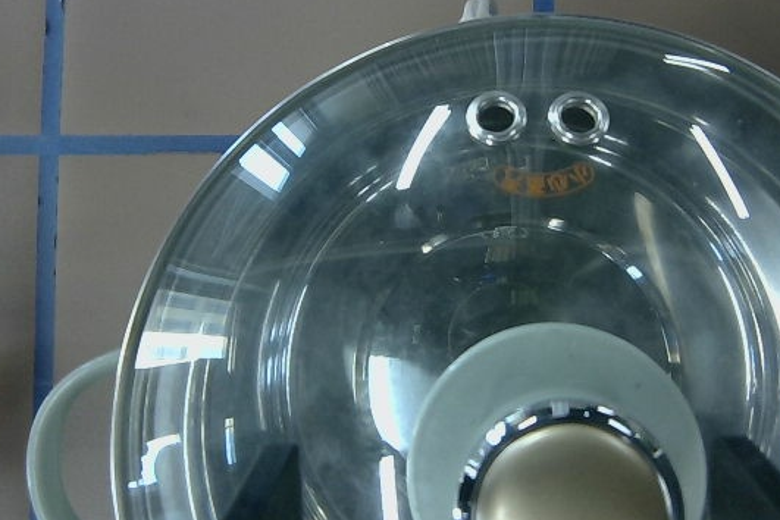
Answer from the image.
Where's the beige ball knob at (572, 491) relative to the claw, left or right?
right

